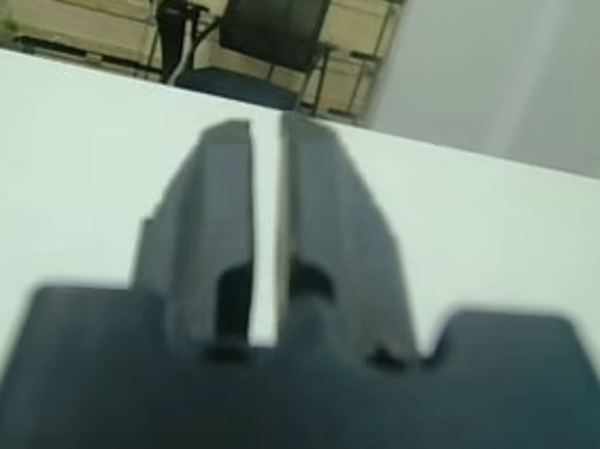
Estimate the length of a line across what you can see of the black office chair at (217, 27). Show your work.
Physical span ~ 66.5 cm
Endpoints: (155, 18), (321, 44)
Apparent span = sqrt((321 - 155)**2 + (44 - 18)**2) = 168 px
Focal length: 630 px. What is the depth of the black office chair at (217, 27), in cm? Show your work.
Distance from the camera = focal length * physical span / apparent span = 630 * 66.5 / 168 = 249.4 cm
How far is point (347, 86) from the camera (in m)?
2.850
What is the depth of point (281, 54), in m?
2.535
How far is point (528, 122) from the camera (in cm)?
284.4
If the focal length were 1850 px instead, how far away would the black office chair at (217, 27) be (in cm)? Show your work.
Distance from the camera = focal length * physical span / apparent span = 1850 * 66.5 / 168 = 732.3 cm
